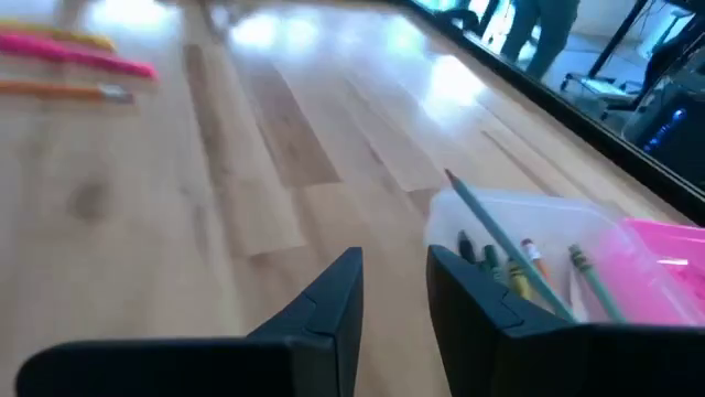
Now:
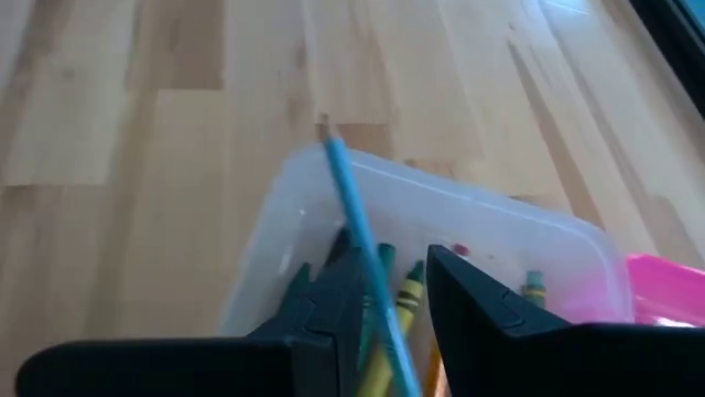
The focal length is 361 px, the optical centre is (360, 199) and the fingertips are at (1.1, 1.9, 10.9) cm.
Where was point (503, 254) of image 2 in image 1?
[552, 238]
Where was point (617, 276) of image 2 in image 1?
[626, 233]
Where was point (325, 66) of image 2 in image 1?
[391, 159]
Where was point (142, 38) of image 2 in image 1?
[277, 157]
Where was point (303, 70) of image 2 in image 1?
[382, 163]
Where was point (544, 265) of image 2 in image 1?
[579, 236]
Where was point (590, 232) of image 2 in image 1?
[599, 209]
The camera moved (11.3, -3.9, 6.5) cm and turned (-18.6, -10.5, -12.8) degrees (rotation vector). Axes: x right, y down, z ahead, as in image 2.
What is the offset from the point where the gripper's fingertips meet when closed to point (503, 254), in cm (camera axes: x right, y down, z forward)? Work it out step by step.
Same point in image 1: (552, 238)
Lens distortion: small
Corrected for the turn = (552, 238) rotated by (18.6, 10.5, 12.8) degrees = (644, 173)
Disparity in x = 644 - 503 = 141 px
Pixels from centre = 644 - 360 = 284 px
Depth = (focal length × move right - pixels from centre × move ahead) / disparity = (361 × 11.3 - 284 × 6.5) / 141 = (4079.3 - 1846) / 141 = 2233.3 / 141 = 15.8 cm
Right of the camera = (x - centre x) × depth / focal length = (503 - 360) × 15.8 / 361 = 6.3 cm
Down from the camera = (y - centre y) × depth / focal length = (254 - 199) × 15.8 / 361 = 2.4 cm
Offset = (right, down, depth) - fingertips = (6.3, 2.4, 15.8) - (1.1, 1.9, 10.9) = (5.2, 0.5, 4.9) cm
Is that point where the fingertips would close? no
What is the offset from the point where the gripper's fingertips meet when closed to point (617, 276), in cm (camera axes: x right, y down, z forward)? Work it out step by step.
Same point in image 1: (626, 233)
Lens distortion: small
Corrected for the turn = (626, 233) rotated by (18.6, 10.5, 12.8) degrees = (739, 188)
Disparity in x = 739 - 617 = 122 px
Pixels from centre = 739 - 360 = 379 px
Depth = (focal length × move right - pixels from centre × move ahead) / disparity = (361 × 11.3 - 379 × 6.5) / 122 = (4079.3 - 2463.5) / 122 = 1615.8 / 122 = 13.2 cm
Right of the camera = (x - centre x) × depth / focal length = (617 - 360) × 13.2 / 361 = 9.4 cm
Down from the camera = (y - centre y) × depth / focal length = (276 - 199) × 13.2 / 361 = 2.8 cm
Offset = (right, down, depth) - fingertips = (9.4, 2.8, 13.2) - (1.1, 1.9, 10.9) = (8.3, 0.9, 2.3) cm
Is that point where the fingertips would close? no
